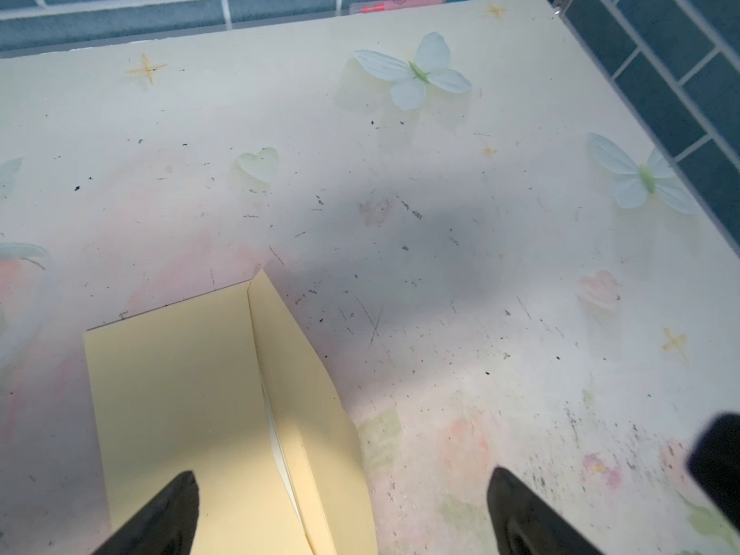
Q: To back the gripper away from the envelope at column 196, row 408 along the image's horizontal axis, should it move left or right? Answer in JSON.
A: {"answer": "right"}
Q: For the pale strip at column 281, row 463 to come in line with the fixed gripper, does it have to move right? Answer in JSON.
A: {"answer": true}
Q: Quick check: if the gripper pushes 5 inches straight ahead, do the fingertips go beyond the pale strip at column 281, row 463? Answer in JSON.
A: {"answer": true}
